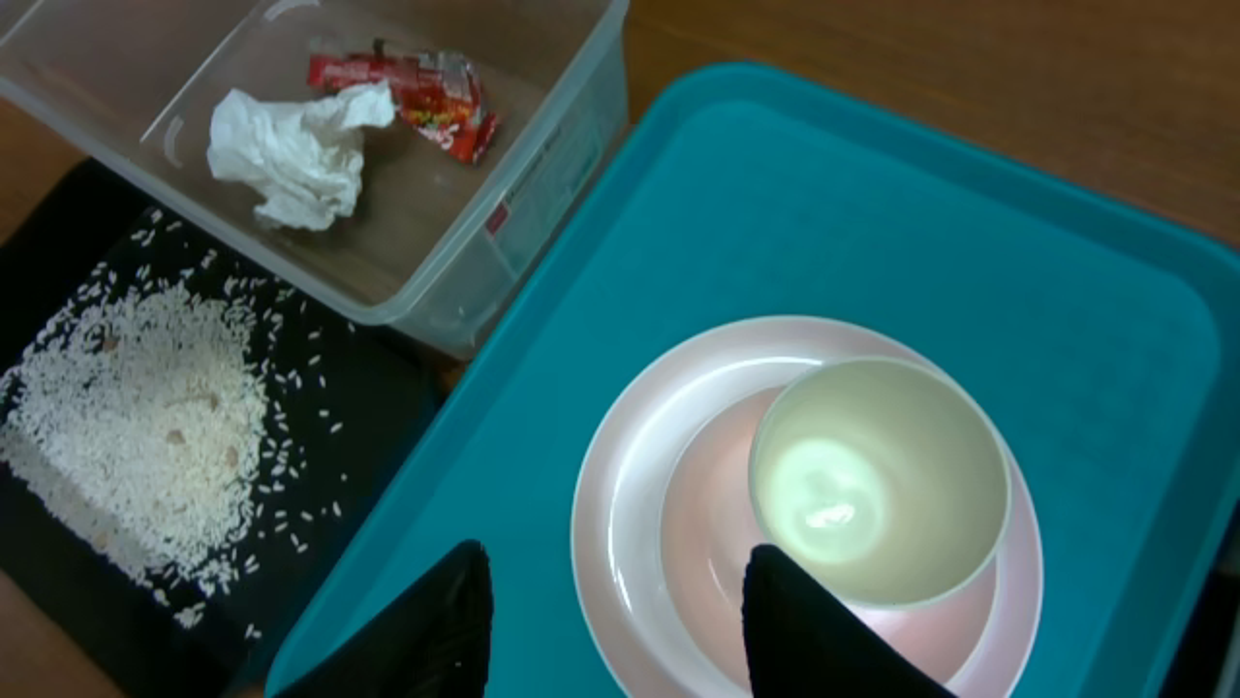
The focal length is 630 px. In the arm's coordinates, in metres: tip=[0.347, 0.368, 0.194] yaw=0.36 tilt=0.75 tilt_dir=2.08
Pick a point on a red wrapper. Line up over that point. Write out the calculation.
Red wrapper: at (433, 76)
Going straight down, the gripper lands at: (672, 559)
Gap right in the picture ≈ -0.127 m
Gap up in the picture ≈ 0.252 m
Picture right, in the arm's axes = (cos(yaw), sin(yaw)) = (cos(0.36), sin(0.36)) = (0.936, 0.352)
Picture up, in the arm's axes = (-sin(yaw), cos(yaw)) = (-0.352, 0.936)
Move = gap right * picture right + gap up * picture up = -0.127 * (0.936, 0.352) + 0.252 * (-0.352, 0.936) = (-0.208, 0.191) m
Target = tip + move = (0.347, 0.368) + (-0.208, 0.191) = (0.139, 0.559) m
Length of the move = sqrt((-0.208)^2 + 0.191^2) = 0.282 m
Lined up to begin with (within 0.02 m)? 0.282 >= 0.02, so no
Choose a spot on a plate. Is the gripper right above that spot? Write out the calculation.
Plate: at (655, 607)
Going straight down, the gripper lands at: (672, 559)
Gap right in the picture ≈ -0.007 m
Gap up in the picture ≈ -0.020 m
Picture right, in the arm's axes = (cos(yaw), sin(yaw)) = (cos(0.36), sin(0.36)) = (0.936, 0.352)
Picture up, in the arm's axes = (-sin(yaw), cos(yaw)) = (-0.352, 0.936)
Move = gap right * picture right + gap up * picture up = -0.007 * (0.936, 0.352) + (-0.020) * (-0.352, 0.936) = (0.000, -0.021) m
Target = tip + move = (0.347, 0.368) + (0.000, -0.021) = (0.347, 0.347) m
Length of the move = sqrt(0.000^2 + (-0.021)^2) = 0.021 m
Lined up (within 0.02 m)? 0.021 >= 0.02, so no
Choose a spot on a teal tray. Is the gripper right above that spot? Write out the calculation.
Teal tray: at (781, 204)
Going straight down, the gripper lands at: (672, 559)
Gap right in the picture ≈ 0.059 m
Gap up in the picture ≈ 0.177 m
Picture right, in the arm's axes = (cos(yaw), sin(yaw)) = (cos(0.36), sin(0.36)) = (0.936, 0.352)
Picture up, in the arm's axes = (-sin(yaw), cos(yaw)) = (-0.352, 0.936)
Move = gap right * picture right + gap up * picture up = 0.059 * (0.936, 0.352) + 0.177 * (-0.352, 0.936) = (-0.007, 0.186) m
Target = tip + move = (0.347, 0.368) + (-0.007, 0.186) = (0.340, 0.554) m
Length of the move = sqrt((-0.007)^2 + 0.186^2) = 0.186 m
Lined up (within 0.02 m)? 0.186 >= 0.02, so no
